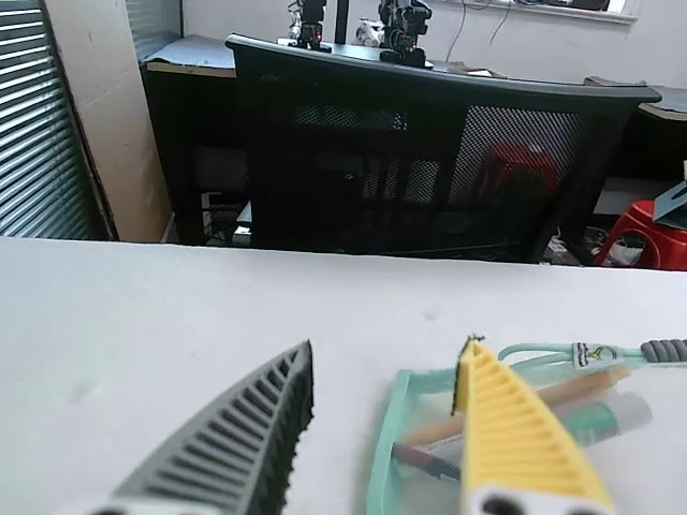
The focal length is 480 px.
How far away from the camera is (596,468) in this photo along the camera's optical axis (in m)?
0.311

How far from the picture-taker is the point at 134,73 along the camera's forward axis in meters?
1.239

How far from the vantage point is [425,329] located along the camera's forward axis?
0.423 metres

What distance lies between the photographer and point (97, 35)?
3.405 ft

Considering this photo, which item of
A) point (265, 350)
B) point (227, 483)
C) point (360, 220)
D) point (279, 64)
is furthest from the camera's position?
point (360, 220)

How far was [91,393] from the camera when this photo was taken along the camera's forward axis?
1.102 ft

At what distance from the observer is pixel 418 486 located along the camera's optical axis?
0.288m

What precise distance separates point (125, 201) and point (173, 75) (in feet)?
1.879

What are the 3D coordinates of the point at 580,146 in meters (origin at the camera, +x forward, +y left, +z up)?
(0.605, -0.294, 0.141)

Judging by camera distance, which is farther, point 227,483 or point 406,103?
point 406,103

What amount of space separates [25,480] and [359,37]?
1509 mm

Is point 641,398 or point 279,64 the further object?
point 279,64

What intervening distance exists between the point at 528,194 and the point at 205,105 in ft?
3.963

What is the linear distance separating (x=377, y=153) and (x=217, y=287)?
0.868ft

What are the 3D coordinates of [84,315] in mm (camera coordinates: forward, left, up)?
(405, 216, -47)

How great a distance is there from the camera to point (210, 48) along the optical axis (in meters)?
1.681

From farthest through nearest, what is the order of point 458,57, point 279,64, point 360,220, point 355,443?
point 458,57 > point 360,220 > point 279,64 > point 355,443

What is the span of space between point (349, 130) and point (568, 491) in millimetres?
523

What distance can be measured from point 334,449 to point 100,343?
204 mm

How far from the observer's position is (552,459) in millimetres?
87

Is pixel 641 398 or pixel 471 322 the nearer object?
pixel 641 398

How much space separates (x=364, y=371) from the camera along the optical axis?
373 millimetres

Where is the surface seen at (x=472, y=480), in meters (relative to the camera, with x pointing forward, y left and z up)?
(0.084, -0.022, -0.038)
